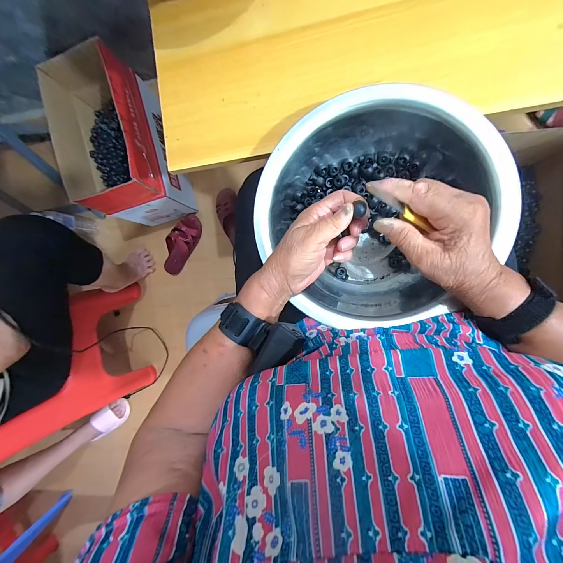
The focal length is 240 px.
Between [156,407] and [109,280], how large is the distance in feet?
2.33

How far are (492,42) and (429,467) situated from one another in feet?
1.61

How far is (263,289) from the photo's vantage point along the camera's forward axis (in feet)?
0.86

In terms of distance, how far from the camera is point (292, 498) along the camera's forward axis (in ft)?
0.46

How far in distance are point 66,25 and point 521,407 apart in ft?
4.08

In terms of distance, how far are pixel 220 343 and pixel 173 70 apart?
1.349 ft

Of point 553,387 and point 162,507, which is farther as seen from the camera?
point 162,507

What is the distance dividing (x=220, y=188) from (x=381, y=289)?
735mm

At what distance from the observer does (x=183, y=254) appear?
896 mm

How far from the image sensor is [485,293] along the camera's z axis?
0.737 feet

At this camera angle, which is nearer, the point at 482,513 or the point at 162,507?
the point at 482,513

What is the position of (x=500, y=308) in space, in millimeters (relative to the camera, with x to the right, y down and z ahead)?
(202, 25, 222)

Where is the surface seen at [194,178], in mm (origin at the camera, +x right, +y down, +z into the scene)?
(-307, -365, 855)

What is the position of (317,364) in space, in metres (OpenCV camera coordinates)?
(0.031, 0.072, 0.209)

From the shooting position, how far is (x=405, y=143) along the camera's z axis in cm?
34.0

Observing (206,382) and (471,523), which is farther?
(206,382)

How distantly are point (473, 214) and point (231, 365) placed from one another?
265mm

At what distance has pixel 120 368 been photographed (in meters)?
1.04

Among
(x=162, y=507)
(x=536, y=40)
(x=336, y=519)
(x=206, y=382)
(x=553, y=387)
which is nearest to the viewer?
(x=336, y=519)

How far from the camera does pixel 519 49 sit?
309mm

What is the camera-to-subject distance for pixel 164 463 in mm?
213

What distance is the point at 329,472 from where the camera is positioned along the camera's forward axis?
0.483ft

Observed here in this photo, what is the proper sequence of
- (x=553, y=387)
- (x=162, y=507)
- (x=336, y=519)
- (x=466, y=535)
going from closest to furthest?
(x=466, y=535)
(x=336, y=519)
(x=553, y=387)
(x=162, y=507)
